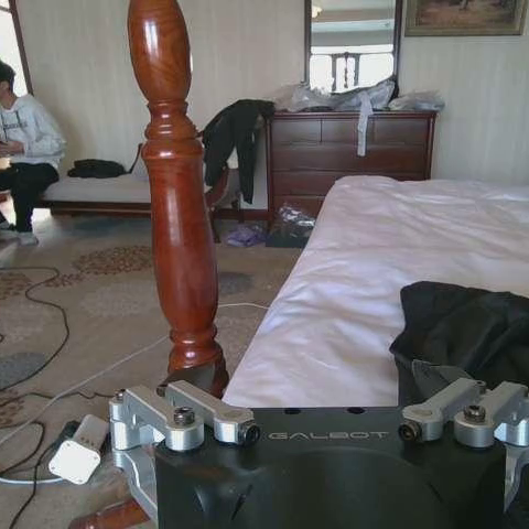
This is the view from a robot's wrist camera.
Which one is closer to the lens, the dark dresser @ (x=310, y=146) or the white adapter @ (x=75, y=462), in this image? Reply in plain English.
The white adapter, by the look of it.
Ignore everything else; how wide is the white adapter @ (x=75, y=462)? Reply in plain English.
The white adapter @ (x=75, y=462): about 0.10 m.
